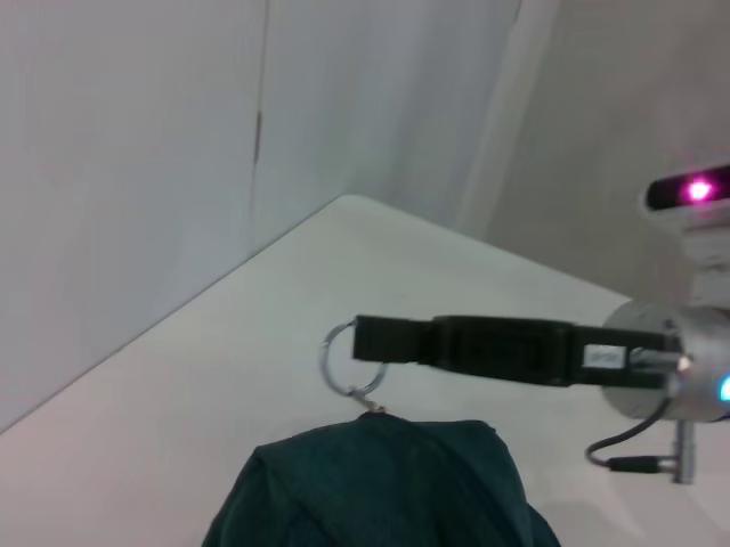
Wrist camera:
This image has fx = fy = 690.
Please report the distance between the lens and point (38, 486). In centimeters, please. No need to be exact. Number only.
43
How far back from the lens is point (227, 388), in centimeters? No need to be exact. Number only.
53
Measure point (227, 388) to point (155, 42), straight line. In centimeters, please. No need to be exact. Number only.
25
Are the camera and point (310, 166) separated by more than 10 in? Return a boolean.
true
